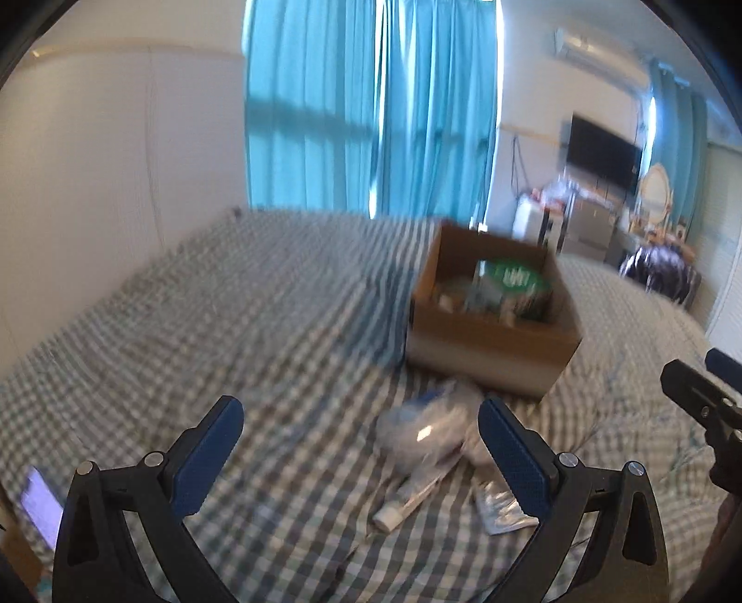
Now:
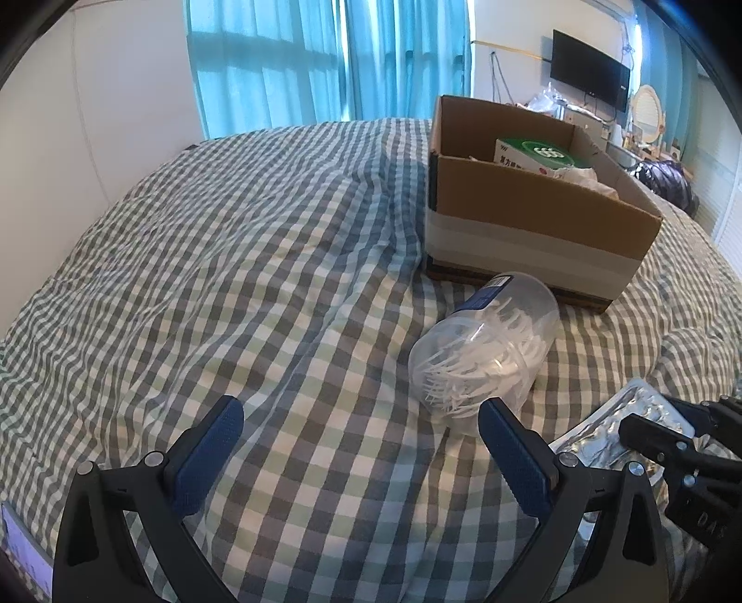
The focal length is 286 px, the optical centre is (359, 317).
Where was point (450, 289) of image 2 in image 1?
[419, 379]
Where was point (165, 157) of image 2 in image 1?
[215, 215]
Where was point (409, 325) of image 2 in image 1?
[383, 402]
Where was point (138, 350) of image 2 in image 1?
[197, 385]
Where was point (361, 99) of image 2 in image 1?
[390, 174]
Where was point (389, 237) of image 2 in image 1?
[383, 339]
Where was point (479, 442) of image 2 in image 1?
[415, 477]
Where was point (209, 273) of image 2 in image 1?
[257, 344]
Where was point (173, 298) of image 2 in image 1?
[226, 355]
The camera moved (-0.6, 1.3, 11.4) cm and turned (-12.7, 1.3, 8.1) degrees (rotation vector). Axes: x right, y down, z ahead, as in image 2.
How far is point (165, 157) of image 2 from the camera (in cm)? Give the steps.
Same point in image 1: (215, 215)
Lens distortion: too large to triangulate
Depth ≈ 43.7 cm
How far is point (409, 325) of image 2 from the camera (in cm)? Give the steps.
Same point in image 1: (383, 402)
Lens distortion: small
Corrected for the turn = (383, 402) rotated by (12.7, -1.3, -8.1) degrees = (383, 333)
Parallax in x = 383 - 409 = -26 px
Pixels from centre = 383 - 359 = 24 px
Depth = (focal length × move right - pixels from centre × move ahead) / parallax = (286 × (-0.6) - 24 × 11.4) / (-26) = (-171.6 - 273.6) / (-26) = -445.2 / (-26) = 17.1 cm
